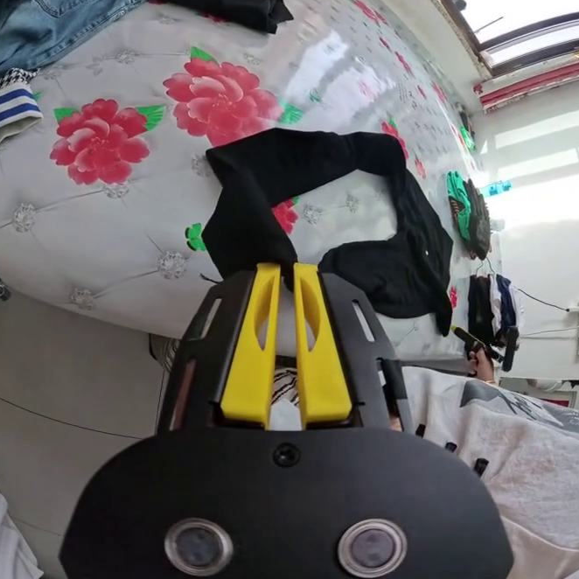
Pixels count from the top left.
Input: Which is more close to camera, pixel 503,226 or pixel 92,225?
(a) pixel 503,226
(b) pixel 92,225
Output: b
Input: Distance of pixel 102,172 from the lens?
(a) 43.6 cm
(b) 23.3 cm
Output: b
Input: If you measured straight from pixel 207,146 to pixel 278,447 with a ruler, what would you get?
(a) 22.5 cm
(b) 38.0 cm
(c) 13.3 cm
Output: b
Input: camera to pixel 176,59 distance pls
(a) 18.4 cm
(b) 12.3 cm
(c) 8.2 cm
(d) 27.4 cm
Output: d
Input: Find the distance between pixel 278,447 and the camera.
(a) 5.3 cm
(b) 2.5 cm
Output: a
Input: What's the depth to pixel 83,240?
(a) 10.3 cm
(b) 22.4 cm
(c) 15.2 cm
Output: b
